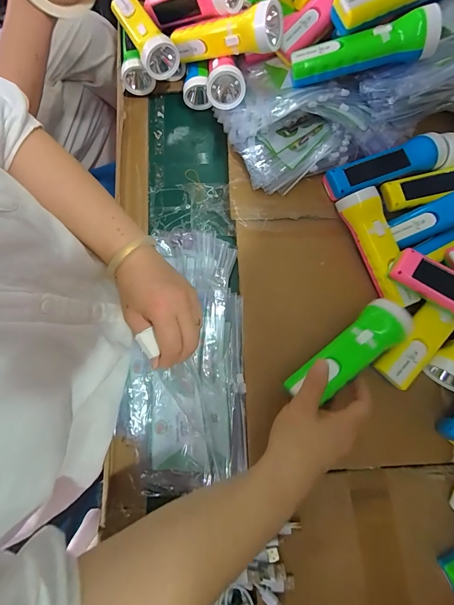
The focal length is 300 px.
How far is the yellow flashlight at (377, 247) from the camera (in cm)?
40.4
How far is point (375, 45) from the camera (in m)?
0.360
